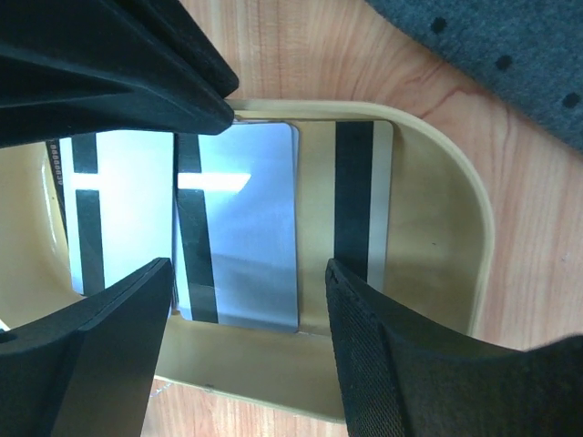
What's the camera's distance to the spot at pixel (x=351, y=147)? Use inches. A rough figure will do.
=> about 6 in
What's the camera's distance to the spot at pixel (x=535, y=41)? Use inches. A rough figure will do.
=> about 4 in
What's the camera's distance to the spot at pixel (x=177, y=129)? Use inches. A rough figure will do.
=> about 4 in
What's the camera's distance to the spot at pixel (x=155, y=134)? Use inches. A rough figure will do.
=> about 6 in
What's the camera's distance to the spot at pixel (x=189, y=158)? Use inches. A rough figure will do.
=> about 6 in
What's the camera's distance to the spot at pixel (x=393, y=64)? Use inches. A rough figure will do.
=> about 5 in
